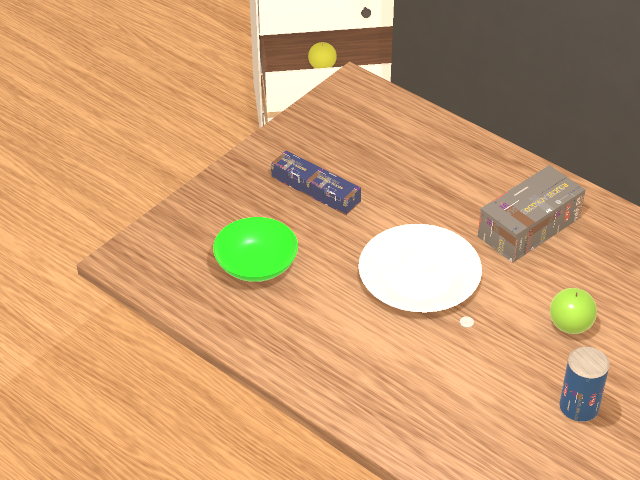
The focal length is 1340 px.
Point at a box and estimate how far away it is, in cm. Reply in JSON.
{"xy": [530, 213], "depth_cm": 246.3}
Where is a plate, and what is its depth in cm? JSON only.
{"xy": [420, 268], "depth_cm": 246.3}
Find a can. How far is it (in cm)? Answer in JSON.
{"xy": [584, 384], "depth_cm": 214.4}
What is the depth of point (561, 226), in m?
2.528
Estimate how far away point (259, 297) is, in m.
2.418
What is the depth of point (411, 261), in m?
2.476
